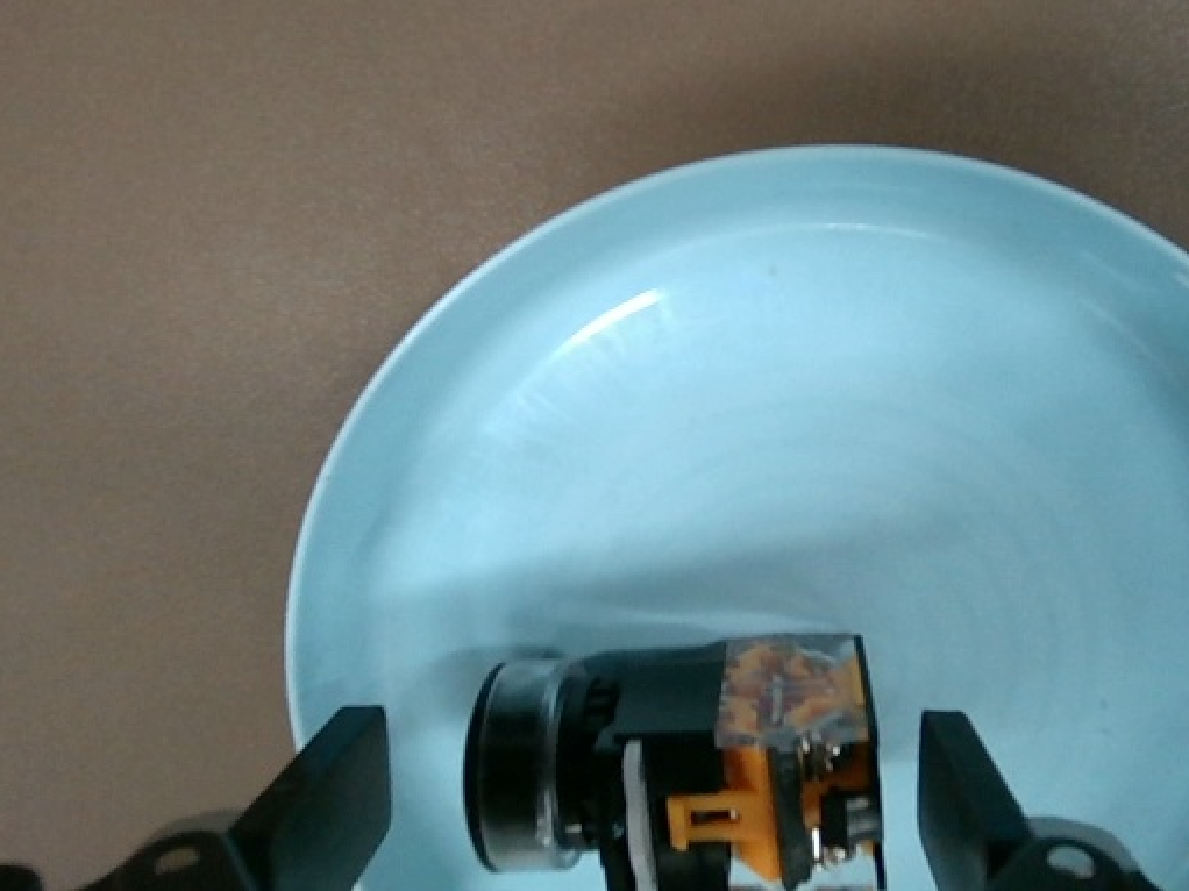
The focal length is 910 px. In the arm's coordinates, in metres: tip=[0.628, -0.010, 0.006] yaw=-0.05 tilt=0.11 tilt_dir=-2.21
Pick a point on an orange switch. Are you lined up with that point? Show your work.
Orange switch: pixel (701, 778)
Spot straight below the gripper: (653, 760)
Error right in the image ≈ 0.010 m
Error up in the image ≈ 0.012 m
Image right, in the arm's axes = (cos(yaw), sin(yaw)) = (cos(-0.05), sin(-0.05)) = (0.999, -0.050)
Image up, in the arm's axes = (-sin(yaw), cos(yaw)) = (0.050, 0.999)
Move = error right × image right + error up × image up = 0.010 × (0.999, -0.050) + 0.012 × (0.050, 0.999) = (0.011, 0.011) m
Goal = tip + move = (0.628, -0.010) + (0.011, 0.011) = (0.639, 0.001) m
Length of the move = √(0.011² + 0.011²) = 0.016 m
Lined up (within 0.02 m)? 0.016 < 0.02, so yes
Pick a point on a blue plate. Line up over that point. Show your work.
Blue plate: pixel (1055, 457)
Spot straight below the gripper: (653, 760)
Error right in the image ≈ 0.070 m
Error up in the image ≈ 0.056 m
Image right, in the arm's axes = (cos(yaw), sin(yaw)) = (cos(-0.05), sin(-0.05)) = (0.999, -0.050)
Image up, in the arm's axes = (-sin(yaw), cos(yaw)) = (0.050, 0.999)
Move = error right × image right + error up × image up = 0.070 × (0.999, -0.050) + 0.056 × (0.050, 0.999) = (0.073, 0.052) m
Goal = tip + move = (0.628, -0.010) + (0.073, 0.052) = (0.701, 0.042) m
Length of the move = √(0.073² + 0.052²) = 0.090 m
Lined up to begin with (within 0.02 m)? 0.090 ≥ 0.02, so no
